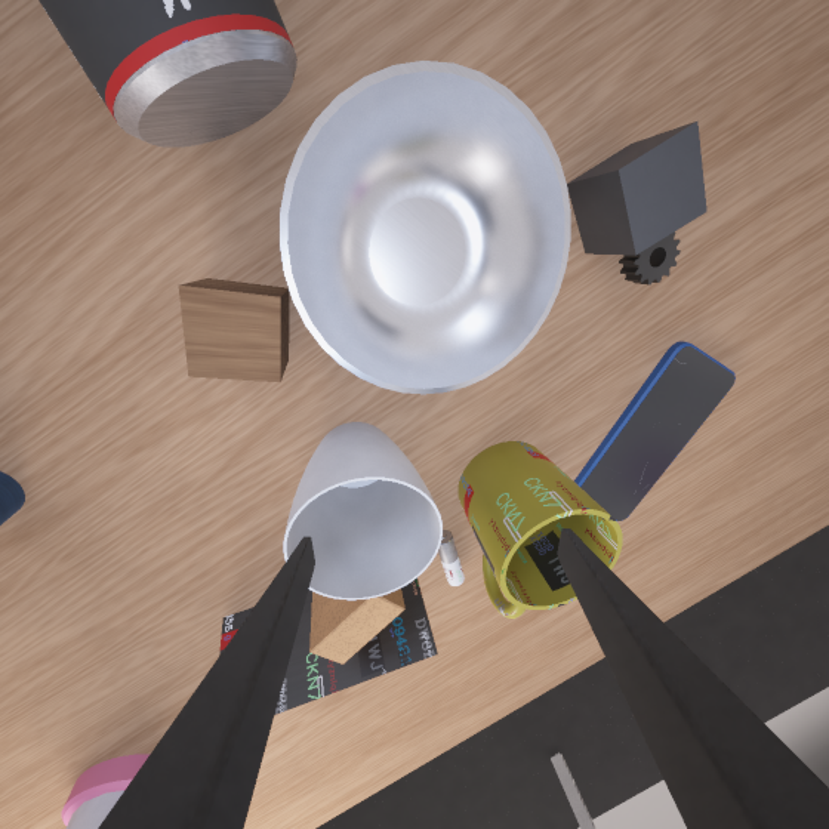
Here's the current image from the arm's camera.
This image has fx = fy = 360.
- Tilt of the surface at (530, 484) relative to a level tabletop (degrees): 89
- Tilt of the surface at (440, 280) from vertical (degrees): 90
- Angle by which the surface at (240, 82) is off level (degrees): 90
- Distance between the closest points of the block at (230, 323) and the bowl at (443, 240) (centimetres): 0.5
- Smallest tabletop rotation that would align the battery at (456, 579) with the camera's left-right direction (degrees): 75
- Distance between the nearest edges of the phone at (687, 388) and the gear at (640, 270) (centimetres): 5.6
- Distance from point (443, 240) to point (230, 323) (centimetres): 11.5
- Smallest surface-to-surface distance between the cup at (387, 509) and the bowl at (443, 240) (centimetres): 2.9
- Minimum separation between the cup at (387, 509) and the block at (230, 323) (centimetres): 4.1
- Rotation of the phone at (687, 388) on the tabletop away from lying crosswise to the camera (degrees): 63
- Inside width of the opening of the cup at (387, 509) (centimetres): 7.1
